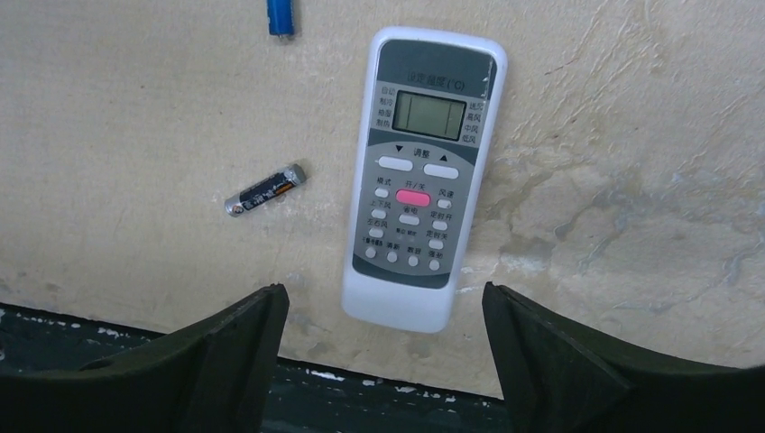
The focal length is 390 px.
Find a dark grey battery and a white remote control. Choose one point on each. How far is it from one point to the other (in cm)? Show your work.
Dark grey battery: at (288, 178), depth ≈ 18.1 cm
White remote control: at (437, 71), depth ≈ 15.0 cm
Gap across the image ≈ 7.5 cm
Depth gap = 18.1 − 15.0 = 3.1 cm
Total distance = √(gap across the image² + depth gap²) = √(7.5² + 3.1²) = 8.1 cm
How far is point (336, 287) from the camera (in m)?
0.21
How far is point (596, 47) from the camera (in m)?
0.15
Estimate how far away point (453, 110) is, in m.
0.15
